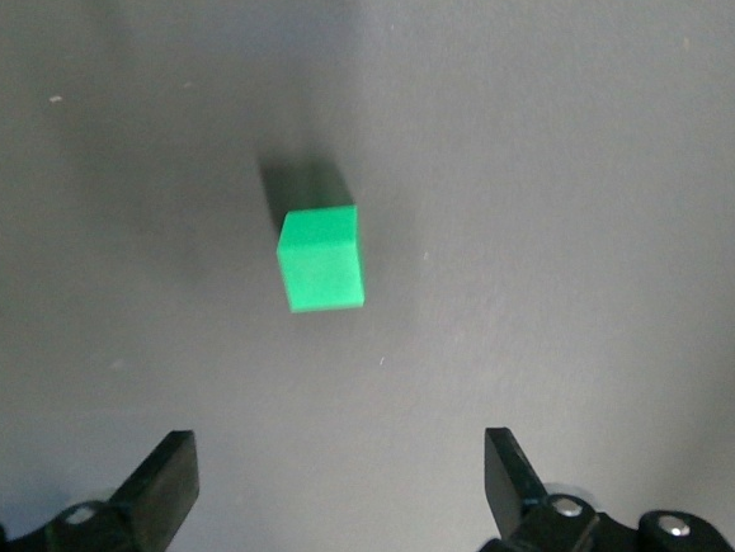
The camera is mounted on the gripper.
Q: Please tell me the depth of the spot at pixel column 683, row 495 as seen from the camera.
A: Around 392 mm.
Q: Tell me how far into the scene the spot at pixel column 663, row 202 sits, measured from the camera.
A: Around 239 mm.
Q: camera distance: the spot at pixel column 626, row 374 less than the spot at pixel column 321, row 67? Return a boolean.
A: False
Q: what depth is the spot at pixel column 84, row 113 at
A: Around 212 mm.
